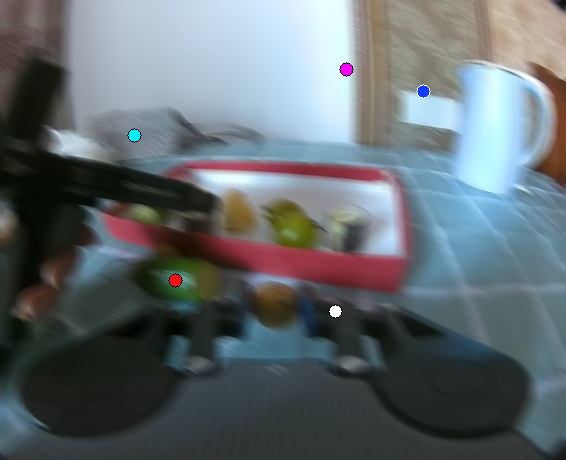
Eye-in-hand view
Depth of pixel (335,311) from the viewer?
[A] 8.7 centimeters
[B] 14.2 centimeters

A

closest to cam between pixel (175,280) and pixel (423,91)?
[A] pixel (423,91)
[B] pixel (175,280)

B

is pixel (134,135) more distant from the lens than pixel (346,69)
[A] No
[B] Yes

A

